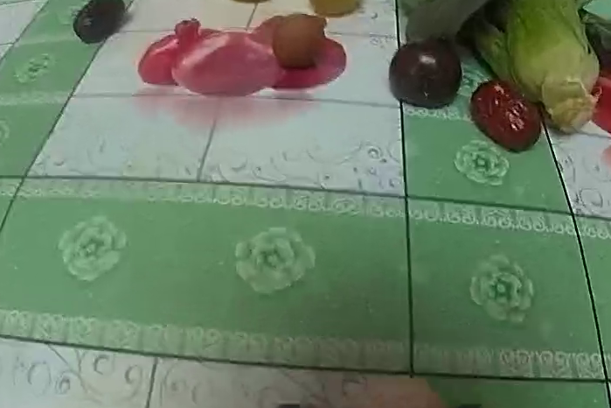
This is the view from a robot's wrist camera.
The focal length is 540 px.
The dark round fruit @ (425,71) has a depth from the camera of 0.184 m.
The span of the dark round fruit @ (425,71) from edge to edge is 0.027 m.
